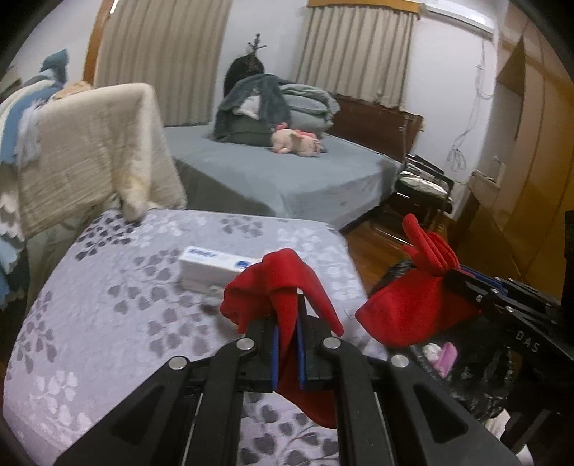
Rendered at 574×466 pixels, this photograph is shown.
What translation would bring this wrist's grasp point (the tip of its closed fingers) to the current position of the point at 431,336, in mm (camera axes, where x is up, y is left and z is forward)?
(-49, -131, 25)

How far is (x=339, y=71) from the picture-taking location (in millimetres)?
2019

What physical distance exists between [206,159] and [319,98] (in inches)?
36.22

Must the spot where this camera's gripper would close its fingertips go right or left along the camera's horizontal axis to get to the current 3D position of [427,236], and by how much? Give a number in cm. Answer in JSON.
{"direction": "right", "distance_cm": 12.7}

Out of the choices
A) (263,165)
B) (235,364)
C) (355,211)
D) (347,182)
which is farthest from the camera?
(355,211)

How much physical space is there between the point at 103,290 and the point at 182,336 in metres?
0.16

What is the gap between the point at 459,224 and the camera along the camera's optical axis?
1.57 meters

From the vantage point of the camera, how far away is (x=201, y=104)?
212.5 centimetres

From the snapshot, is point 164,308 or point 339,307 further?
point 339,307

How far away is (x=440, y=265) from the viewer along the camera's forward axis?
15.4 centimetres

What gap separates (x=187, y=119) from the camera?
2111mm

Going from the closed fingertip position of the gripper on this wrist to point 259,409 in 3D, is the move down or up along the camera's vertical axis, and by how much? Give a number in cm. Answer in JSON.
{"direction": "down", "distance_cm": 13.8}

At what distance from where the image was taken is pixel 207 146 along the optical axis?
116.7 cm

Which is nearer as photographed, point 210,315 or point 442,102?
point 210,315

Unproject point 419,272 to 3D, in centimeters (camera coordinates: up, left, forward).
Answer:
(-2.5, -11.7, 16.9)

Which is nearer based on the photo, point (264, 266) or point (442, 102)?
point (264, 266)

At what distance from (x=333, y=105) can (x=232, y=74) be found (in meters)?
1.75

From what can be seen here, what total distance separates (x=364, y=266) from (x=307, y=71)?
261.4 cm

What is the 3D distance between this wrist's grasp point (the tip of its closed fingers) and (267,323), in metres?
0.04

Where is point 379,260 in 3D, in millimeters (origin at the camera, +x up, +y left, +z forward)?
(-102, -595, 1331)

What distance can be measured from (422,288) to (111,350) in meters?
0.35

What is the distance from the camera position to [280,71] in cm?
249.2

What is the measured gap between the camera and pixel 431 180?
134.2 centimetres

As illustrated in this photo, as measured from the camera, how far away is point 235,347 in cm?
7.7

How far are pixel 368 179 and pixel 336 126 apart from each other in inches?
57.41

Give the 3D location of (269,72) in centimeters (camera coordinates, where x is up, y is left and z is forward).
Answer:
(250.9, 25.4, 248.9)

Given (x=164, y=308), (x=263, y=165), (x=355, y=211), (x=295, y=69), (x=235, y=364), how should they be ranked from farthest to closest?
1. (x=295, y=69)
2. (x=355, y=211)
3. (x=263, y=165)
4. (x=164, y=308)
5. (x=235, y=364)
